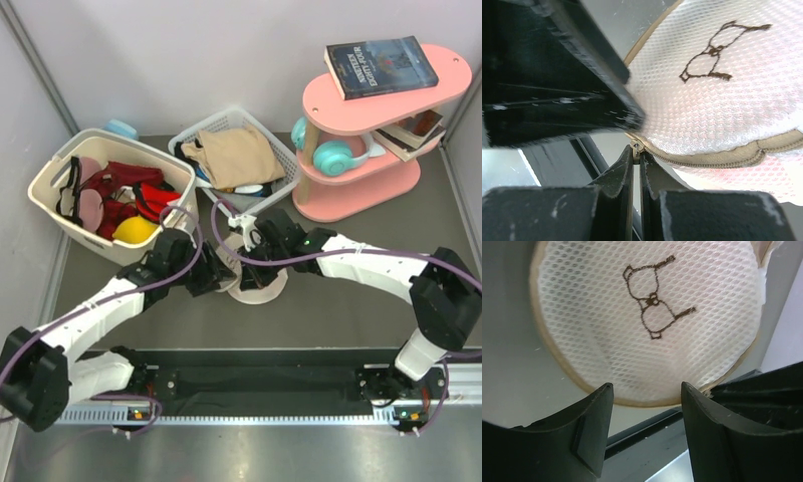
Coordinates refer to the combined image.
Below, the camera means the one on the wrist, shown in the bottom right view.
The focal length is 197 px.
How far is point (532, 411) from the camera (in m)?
0.188
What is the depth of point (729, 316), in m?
0.146
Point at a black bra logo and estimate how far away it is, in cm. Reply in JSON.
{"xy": [652, 301], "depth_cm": 14.6}
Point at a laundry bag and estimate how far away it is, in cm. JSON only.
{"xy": [633, 342], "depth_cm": 15.1}
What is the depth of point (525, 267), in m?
0.143
